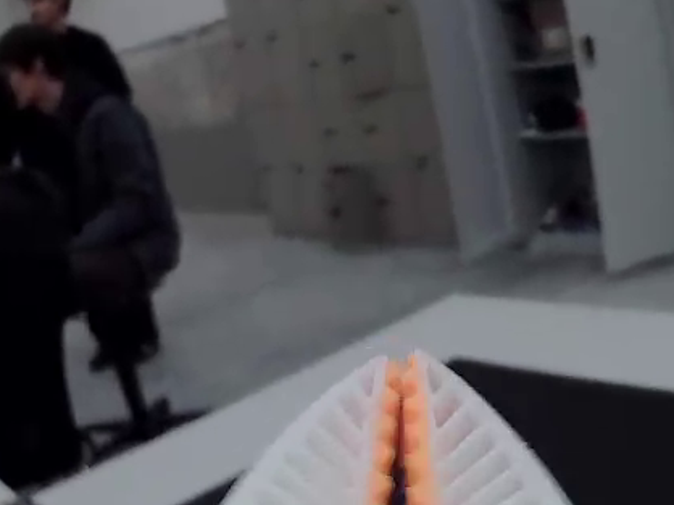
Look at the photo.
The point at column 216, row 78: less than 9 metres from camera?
yep

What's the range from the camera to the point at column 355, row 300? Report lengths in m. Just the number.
4.27

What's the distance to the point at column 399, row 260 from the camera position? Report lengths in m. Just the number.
4.83

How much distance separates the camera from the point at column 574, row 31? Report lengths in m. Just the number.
3.36

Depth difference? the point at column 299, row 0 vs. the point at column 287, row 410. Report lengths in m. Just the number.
4.04

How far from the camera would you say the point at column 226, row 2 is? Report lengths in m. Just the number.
5.79

